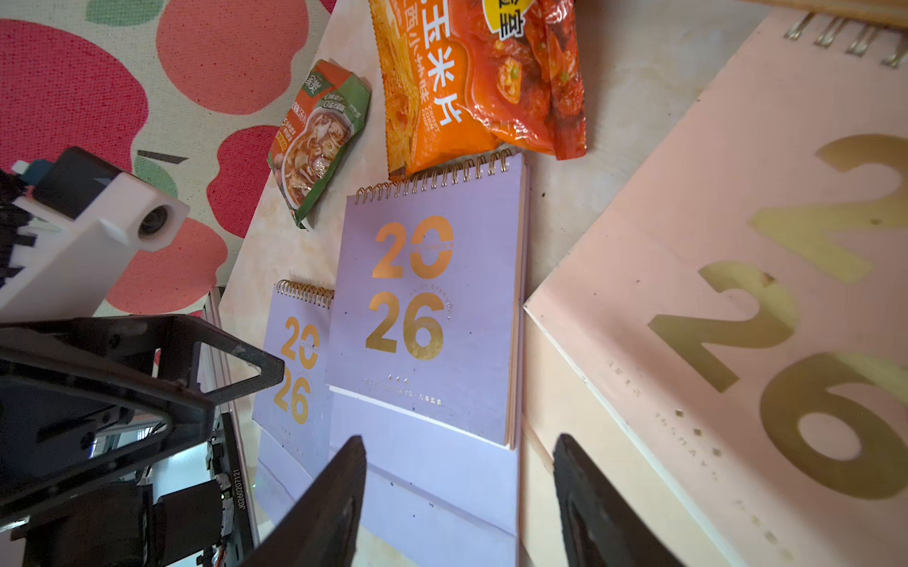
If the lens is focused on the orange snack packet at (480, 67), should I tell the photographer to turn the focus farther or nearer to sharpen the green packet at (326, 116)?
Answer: farther
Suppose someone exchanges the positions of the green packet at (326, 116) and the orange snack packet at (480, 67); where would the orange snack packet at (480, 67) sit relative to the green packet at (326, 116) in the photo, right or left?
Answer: left
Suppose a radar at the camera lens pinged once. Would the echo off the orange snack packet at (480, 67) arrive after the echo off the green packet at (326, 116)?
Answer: no
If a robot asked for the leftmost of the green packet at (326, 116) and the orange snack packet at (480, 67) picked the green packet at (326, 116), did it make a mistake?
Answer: no
